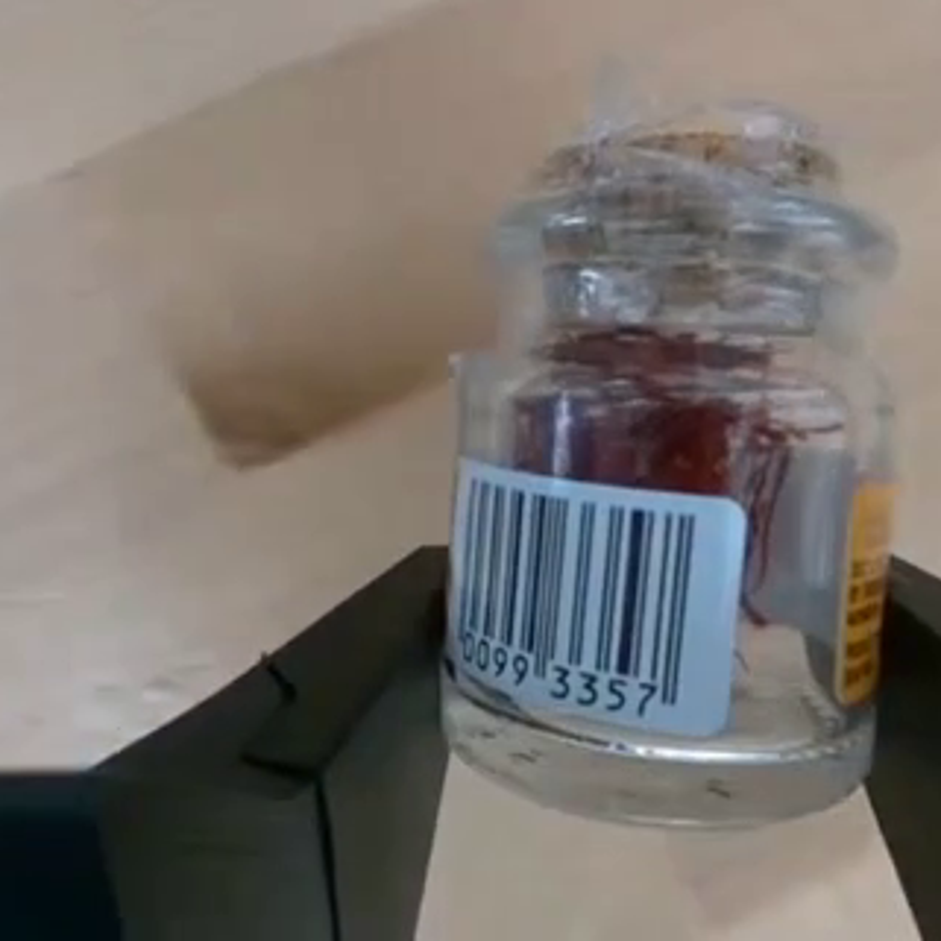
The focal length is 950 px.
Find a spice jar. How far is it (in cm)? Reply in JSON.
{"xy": [675, 452], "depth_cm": 7.5}
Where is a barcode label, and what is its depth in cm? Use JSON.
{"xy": [596, 570], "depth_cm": 7.6}
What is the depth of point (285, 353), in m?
0.130
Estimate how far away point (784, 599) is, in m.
0.076
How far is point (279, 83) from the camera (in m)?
0.127
